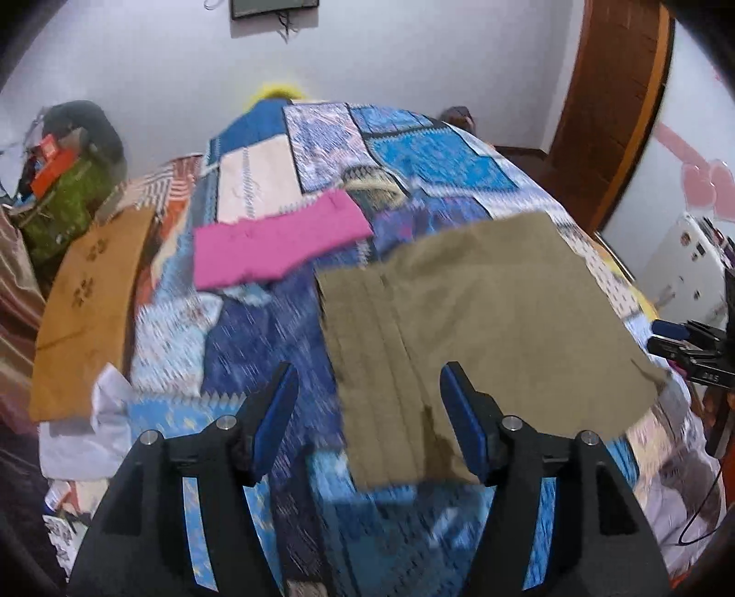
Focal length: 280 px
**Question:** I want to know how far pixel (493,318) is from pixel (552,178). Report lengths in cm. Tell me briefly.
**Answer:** 225.2 centimetres or so.

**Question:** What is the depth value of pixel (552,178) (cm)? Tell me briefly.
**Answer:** Approximately 174.8 centimetres.

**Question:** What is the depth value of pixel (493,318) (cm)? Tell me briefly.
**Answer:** I'd say 22.2 centimetres.

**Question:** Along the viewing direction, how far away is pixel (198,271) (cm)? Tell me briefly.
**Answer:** Approximately 35.3 centimetres.

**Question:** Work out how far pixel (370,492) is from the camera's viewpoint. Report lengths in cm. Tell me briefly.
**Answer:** Close to 14.8 centimetres.

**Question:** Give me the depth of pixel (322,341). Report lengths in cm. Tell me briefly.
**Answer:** Pixel (322,341) sits about 23.5 centimetres away.

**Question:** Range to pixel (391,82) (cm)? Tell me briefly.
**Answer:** The camera is 124.0 centimetres from pixel (391,82).

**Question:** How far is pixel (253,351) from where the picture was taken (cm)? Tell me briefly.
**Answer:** Pixel (253,351) sits about 27.1 centimetres away.

